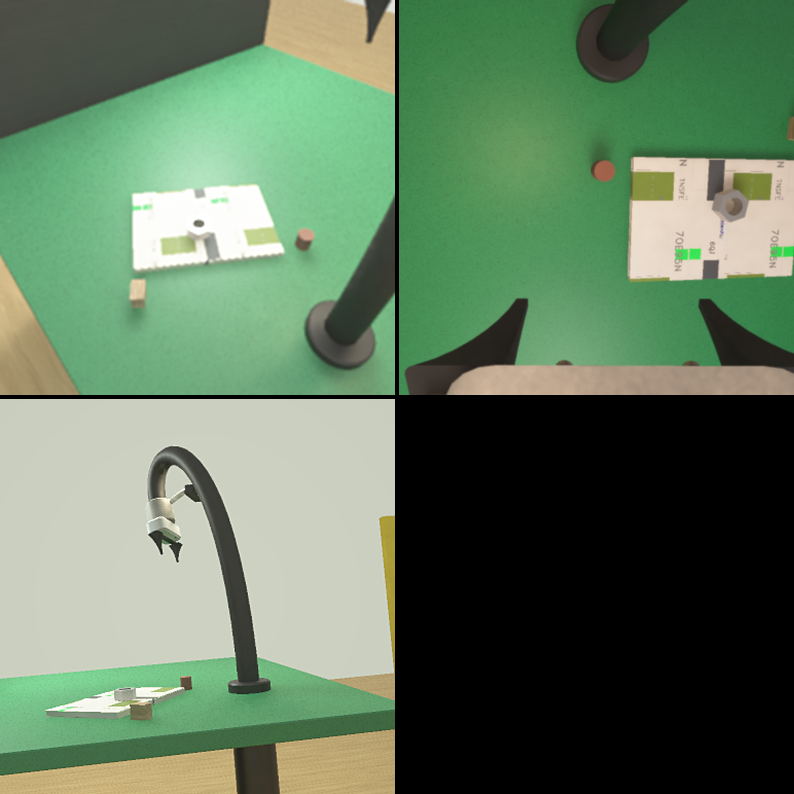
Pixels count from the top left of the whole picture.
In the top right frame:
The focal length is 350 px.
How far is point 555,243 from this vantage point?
465 mm

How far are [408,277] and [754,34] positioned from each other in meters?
0.553

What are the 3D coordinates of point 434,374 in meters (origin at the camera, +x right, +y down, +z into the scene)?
(-0.047, 0.051, 0.102)

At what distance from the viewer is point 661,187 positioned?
0.471 m

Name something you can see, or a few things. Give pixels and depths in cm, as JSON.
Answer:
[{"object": "cylinder", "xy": [602, 170], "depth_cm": 43.6}, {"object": "nut", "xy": [736, 208], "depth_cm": 48.5}, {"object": "book", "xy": [696, 233], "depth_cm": 48.8}]

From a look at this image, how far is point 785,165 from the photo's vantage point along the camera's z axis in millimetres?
501

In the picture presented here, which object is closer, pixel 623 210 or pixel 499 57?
pixel 499 57

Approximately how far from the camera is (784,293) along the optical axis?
1.764ft

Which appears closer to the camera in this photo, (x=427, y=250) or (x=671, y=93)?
(x=427, y=250)

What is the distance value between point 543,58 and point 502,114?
86 millimetres

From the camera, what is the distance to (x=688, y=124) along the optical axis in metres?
0.480

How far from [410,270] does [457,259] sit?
0.191 ft

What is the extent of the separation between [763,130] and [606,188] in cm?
24.0

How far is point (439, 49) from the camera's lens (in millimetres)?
413

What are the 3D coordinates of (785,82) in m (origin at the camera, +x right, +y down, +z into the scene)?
(0.264, -0.161, 0.499)

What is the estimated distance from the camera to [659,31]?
0.459 metres

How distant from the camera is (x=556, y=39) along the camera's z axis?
1.431 feet
